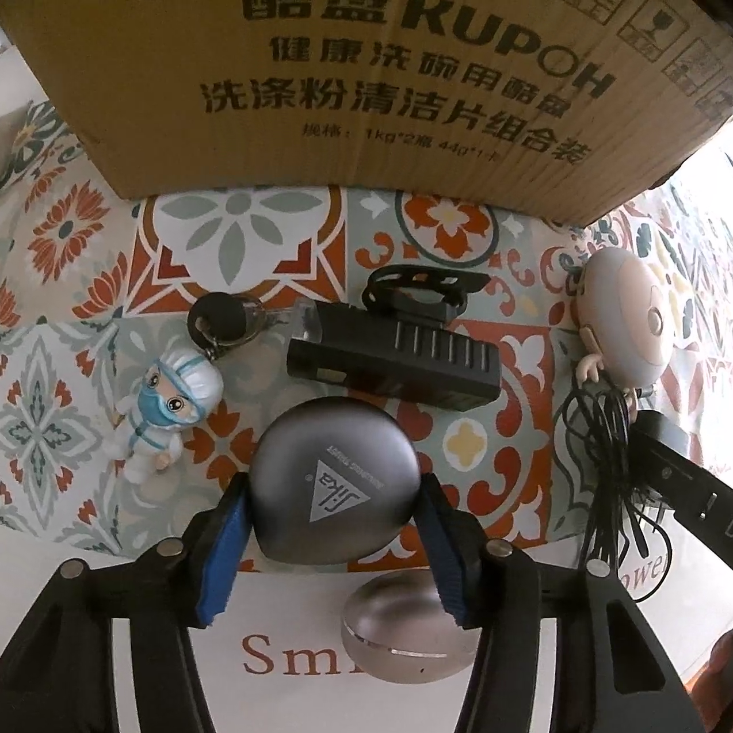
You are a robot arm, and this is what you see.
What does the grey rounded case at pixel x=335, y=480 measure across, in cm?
5 centimetres
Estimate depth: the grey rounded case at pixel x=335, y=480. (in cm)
10 centimetres
